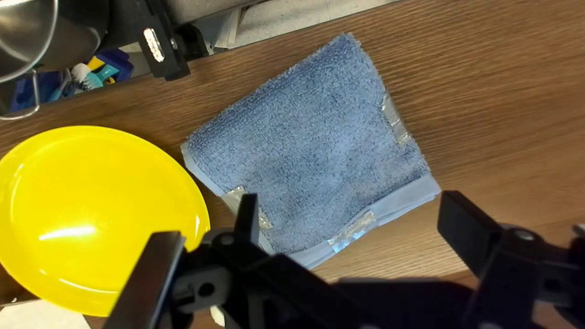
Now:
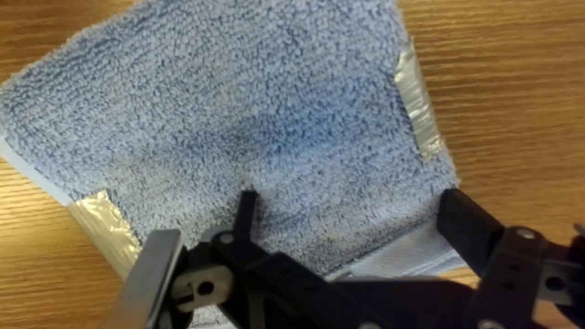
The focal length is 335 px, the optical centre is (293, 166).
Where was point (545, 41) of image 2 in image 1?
out of view
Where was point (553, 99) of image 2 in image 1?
out of view
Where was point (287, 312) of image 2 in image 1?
on the gripper
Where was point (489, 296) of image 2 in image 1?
on the gripper
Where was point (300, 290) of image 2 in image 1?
on the gripper
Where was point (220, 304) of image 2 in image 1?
on the gripper
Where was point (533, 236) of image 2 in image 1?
on the gripper
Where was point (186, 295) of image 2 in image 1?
on the gripper
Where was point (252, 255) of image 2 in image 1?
on the gripper
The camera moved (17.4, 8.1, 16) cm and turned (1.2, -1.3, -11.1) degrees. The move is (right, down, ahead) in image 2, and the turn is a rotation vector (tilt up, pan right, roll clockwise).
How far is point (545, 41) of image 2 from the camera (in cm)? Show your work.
In image 1: out of view, so can't triangulate
Estimated depth ≈ 14.2 cm
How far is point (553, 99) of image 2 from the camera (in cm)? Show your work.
In image 1: out of view, so can't triangulate
Estimated depth ≈ 15.0 cm
